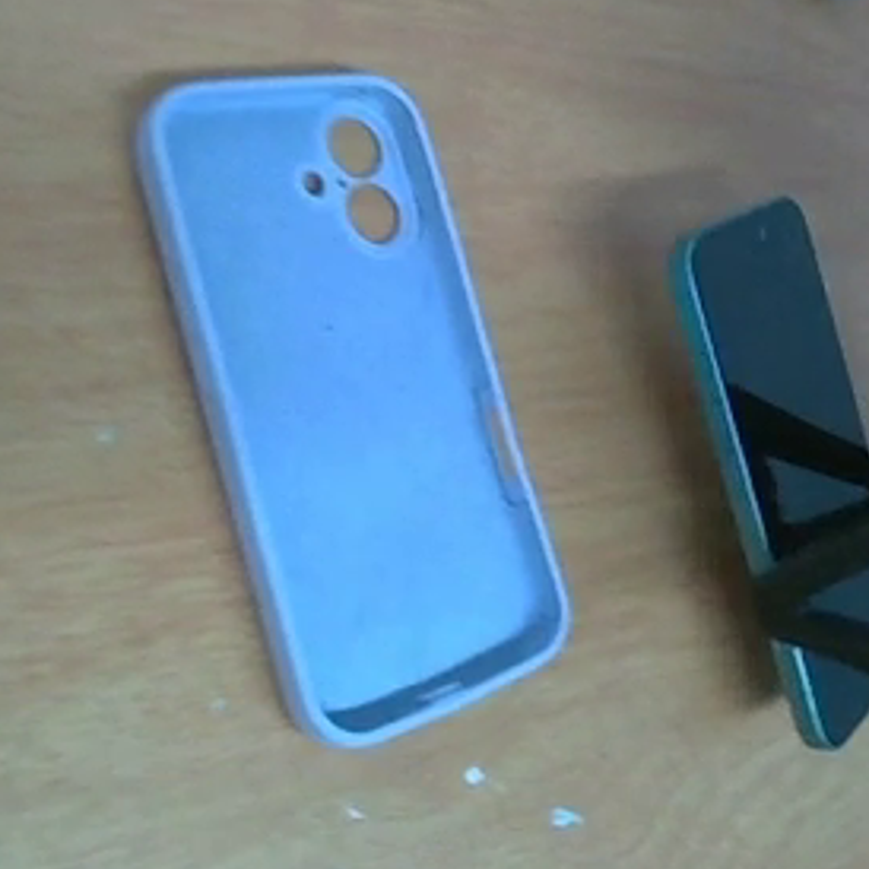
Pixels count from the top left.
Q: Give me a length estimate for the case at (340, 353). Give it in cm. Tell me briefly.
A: Somewhere around 15.2 centimeters.
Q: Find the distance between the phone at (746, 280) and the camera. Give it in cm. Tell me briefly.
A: 34.8 centimeters or so.
